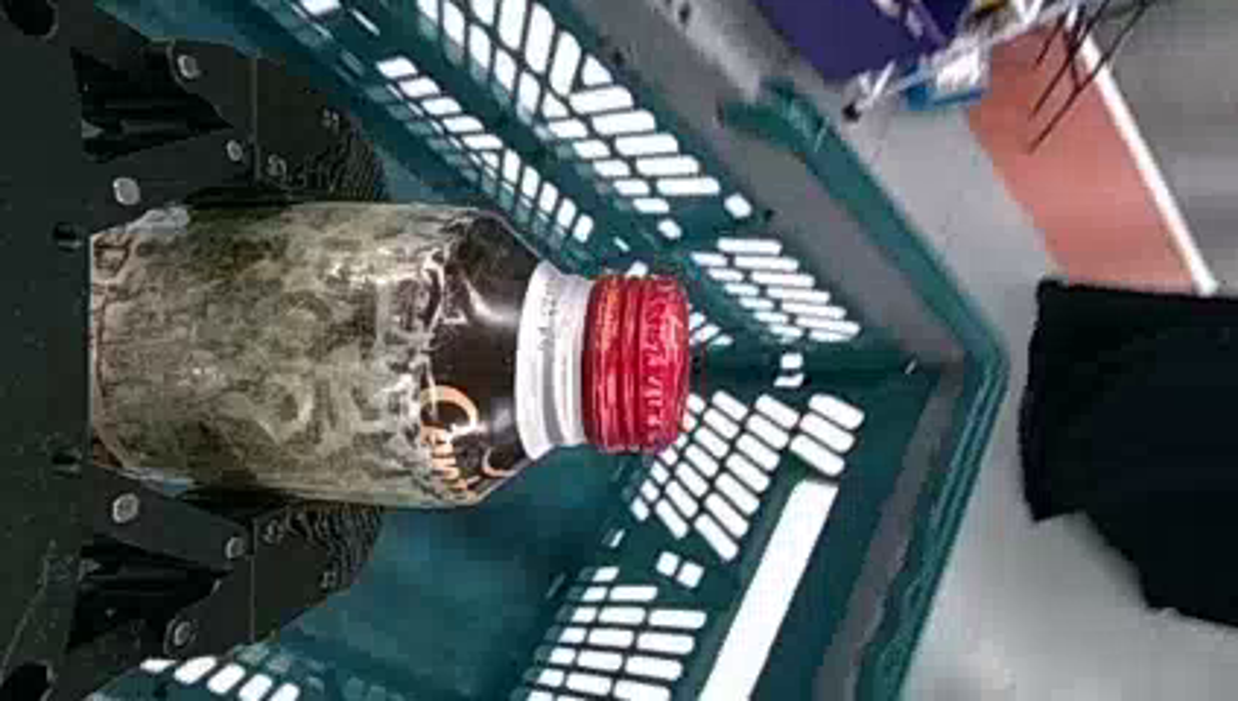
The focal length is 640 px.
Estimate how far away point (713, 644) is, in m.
0.314
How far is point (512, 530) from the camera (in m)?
0.427
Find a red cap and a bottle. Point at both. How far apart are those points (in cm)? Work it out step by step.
Red cap: pixel (637, 363), depth ≈ 13.5 cm
Bottle: pixel (348, 354), depth ≈ 12.9 cm
Offset in the image plane ≈ 5.9 cm
Depth offset = 13.5 - 12.9 = 0.6 cm
Total distance = √(offset in the image plane² + depth offset²) = √(5.9² + 0.6²) = 5.9 cm
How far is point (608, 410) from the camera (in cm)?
13.7
